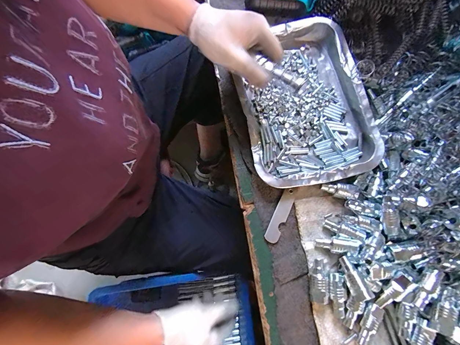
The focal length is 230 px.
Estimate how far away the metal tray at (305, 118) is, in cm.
35.0
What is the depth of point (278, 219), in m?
0.320
